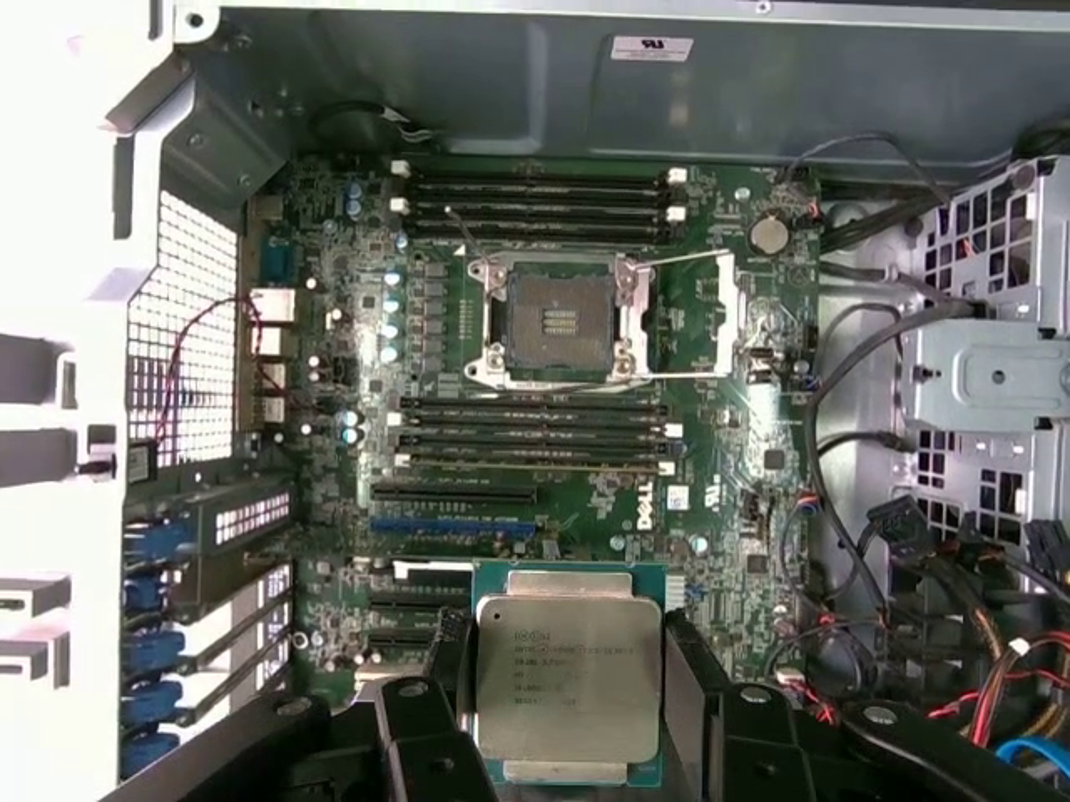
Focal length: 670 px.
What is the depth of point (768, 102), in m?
0.299
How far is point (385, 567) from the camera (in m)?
0.366
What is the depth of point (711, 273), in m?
0.368
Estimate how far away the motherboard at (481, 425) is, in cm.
37.0
